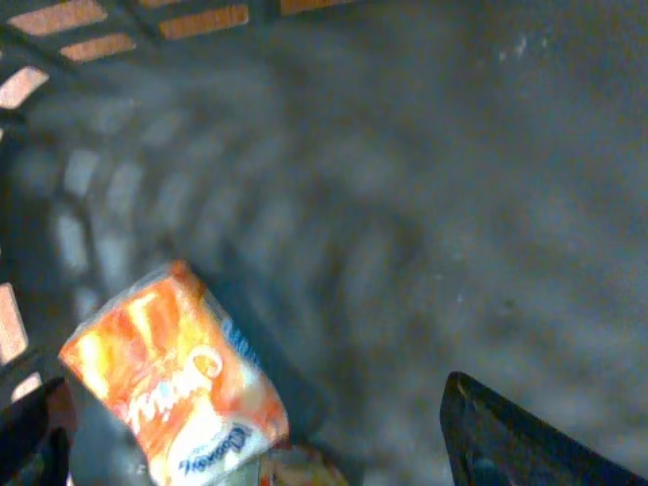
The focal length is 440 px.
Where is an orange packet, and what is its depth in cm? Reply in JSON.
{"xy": [149, 355], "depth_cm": 15.0}
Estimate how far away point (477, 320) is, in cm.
17.0
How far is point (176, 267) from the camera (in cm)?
16.4
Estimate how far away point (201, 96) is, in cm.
15.8
